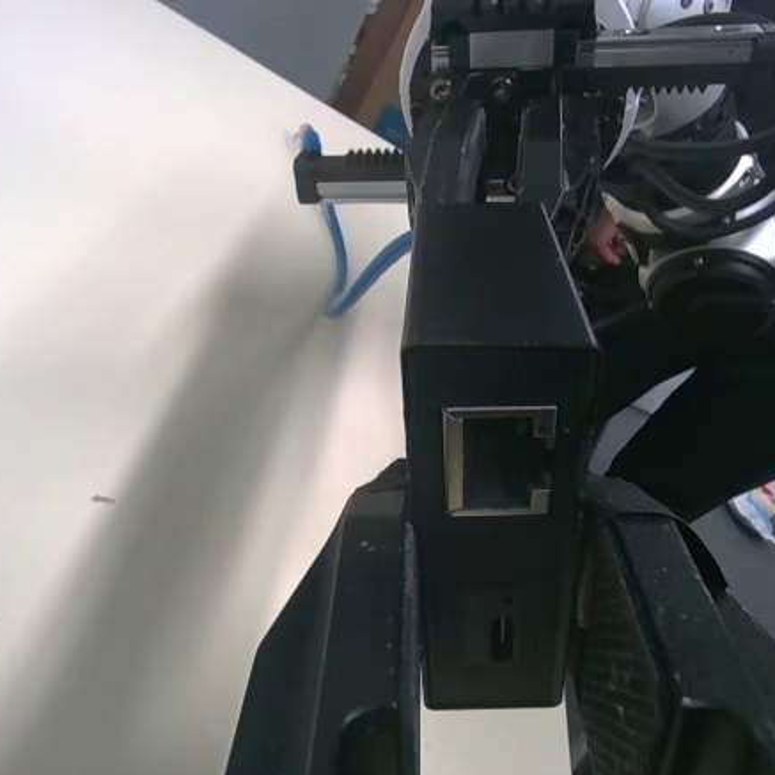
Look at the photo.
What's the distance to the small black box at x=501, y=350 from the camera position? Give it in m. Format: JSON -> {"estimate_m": 0.070}
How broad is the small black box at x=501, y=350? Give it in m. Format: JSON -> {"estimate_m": 0.019}
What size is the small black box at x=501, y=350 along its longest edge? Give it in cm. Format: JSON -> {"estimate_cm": 7.1}
